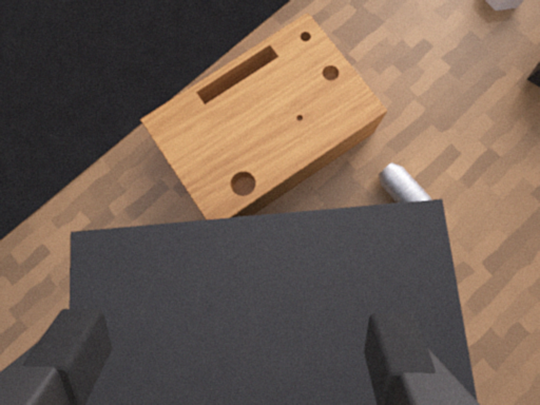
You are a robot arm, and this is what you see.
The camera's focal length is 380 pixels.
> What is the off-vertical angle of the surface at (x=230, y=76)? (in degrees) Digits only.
1
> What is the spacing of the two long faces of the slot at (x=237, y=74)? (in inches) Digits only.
0.5
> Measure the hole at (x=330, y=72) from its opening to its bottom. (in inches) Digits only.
0.4
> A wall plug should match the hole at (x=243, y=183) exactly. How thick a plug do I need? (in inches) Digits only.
0.7
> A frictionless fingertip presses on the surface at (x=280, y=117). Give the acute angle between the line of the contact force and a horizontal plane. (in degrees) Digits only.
90
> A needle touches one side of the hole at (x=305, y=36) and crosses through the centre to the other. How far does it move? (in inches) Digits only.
0.3
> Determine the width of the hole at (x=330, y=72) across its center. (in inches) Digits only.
0.5
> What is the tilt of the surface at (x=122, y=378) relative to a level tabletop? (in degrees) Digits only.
0
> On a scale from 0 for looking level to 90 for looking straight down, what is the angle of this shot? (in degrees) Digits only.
79
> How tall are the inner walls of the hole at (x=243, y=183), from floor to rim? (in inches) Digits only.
0.6
